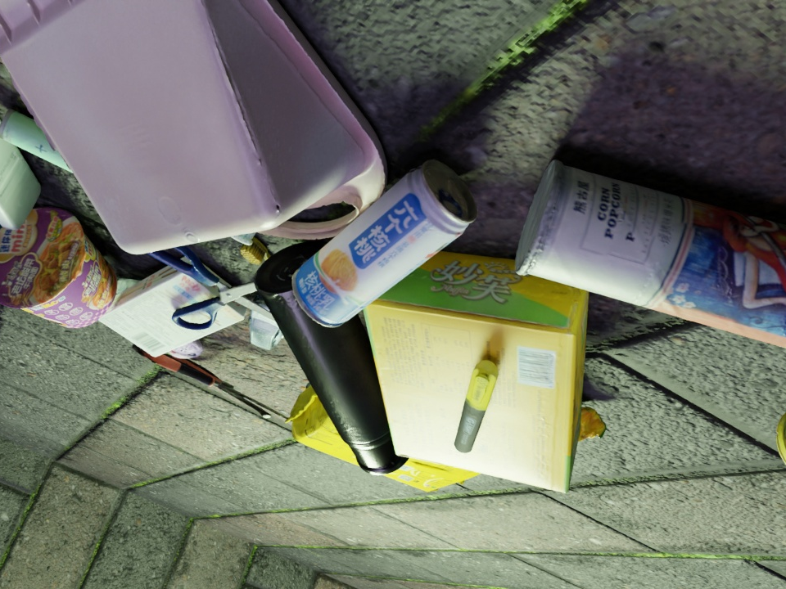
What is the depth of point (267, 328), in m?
0.763
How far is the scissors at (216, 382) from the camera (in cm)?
94.5
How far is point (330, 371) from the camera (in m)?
0.655
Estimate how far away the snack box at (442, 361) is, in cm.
61.6
